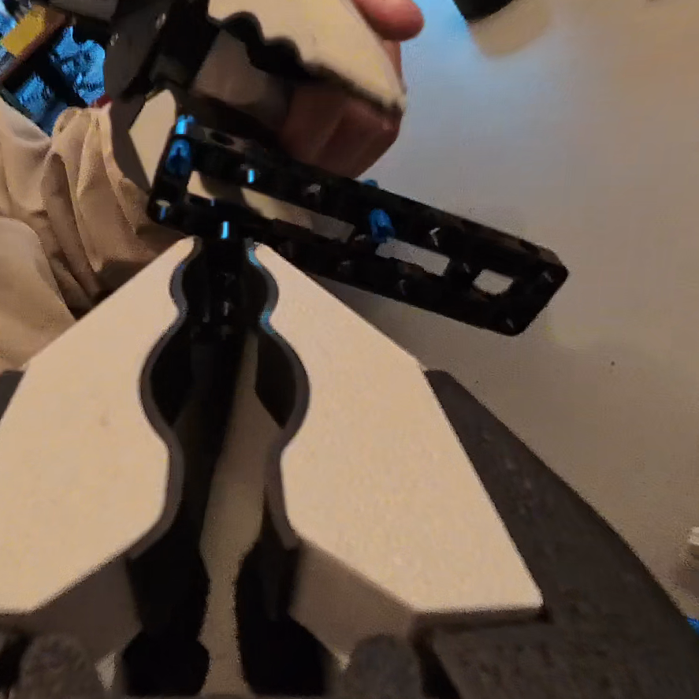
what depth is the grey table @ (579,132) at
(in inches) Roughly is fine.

Roughly 12 inches from the viewpoint.

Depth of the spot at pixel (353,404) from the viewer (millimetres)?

Approximately 91 millimetres.

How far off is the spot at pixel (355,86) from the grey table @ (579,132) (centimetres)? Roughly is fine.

approx 18 centimetres

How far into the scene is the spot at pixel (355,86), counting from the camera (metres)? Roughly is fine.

I'd estimate 0.15 metres.

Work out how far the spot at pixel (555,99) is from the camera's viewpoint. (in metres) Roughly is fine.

Depth: 0.32 metres.

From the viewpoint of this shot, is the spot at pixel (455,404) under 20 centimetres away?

yes

